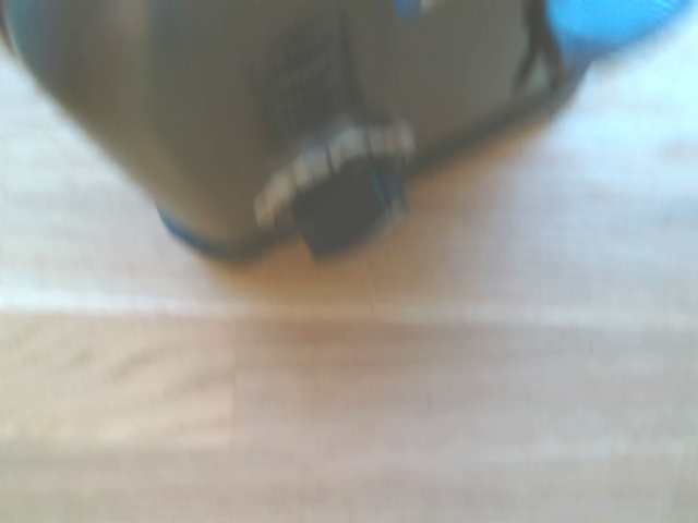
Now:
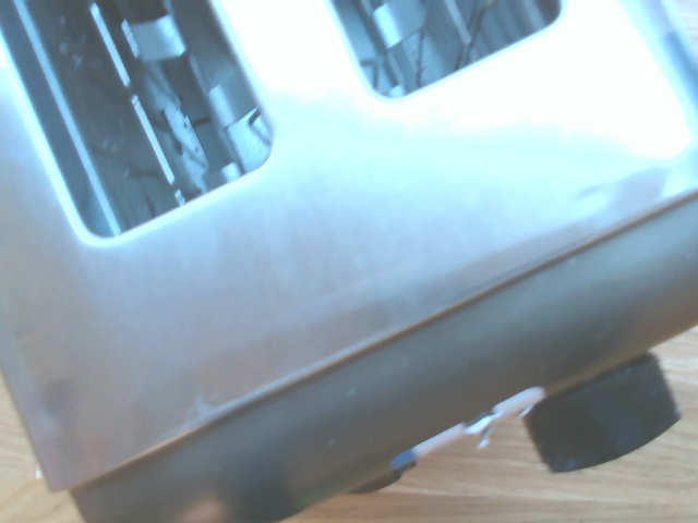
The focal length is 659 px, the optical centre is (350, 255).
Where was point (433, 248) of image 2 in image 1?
out of view
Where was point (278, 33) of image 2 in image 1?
out of view
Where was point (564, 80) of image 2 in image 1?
out of view
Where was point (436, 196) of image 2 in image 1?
out of view
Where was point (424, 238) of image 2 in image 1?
out of view
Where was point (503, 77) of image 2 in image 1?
out of view
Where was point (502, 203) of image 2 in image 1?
out of view
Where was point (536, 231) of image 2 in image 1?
out of view
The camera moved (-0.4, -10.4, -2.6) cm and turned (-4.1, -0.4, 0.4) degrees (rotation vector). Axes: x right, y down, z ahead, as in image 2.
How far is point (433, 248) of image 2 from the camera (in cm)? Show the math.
Match in image 1: out of view, so can't triangulate
Depth ≈ 11.2 cm
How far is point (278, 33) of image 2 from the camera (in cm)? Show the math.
Match in image 1: out of view, so can't triangulate
Depth ≈ 11.5 cm
